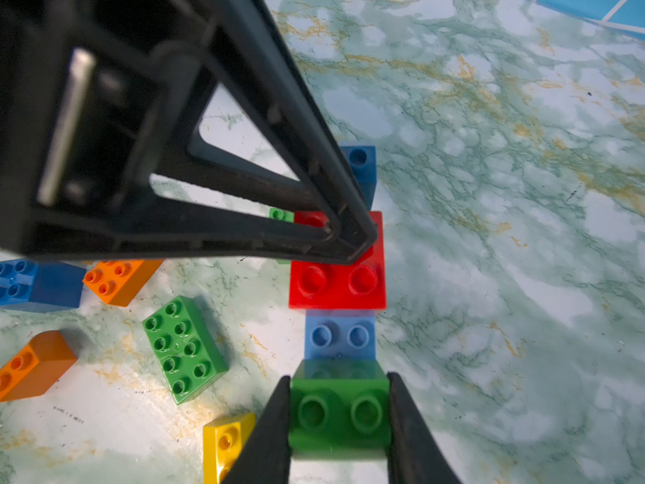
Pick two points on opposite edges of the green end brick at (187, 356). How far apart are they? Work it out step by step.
Actual span ~ 6.2 cm
Opposite edges: (162, 307), (204, 389)
Span in the image = sqrt((204 - 162)**2 + (389 - 307)**2) = 92 px
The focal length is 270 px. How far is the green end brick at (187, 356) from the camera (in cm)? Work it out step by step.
Depth = focal length * actual span / span in the image = 270 * 6.2 / 92 = 18.2 cm
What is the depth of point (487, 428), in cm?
18.3
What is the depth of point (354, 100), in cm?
28.2
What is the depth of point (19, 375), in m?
0.179
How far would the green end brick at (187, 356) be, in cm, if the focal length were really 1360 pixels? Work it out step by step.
Depth = focal length * actual span / span in the image = 1360 * 6.2 / 92 = 91.7 cm
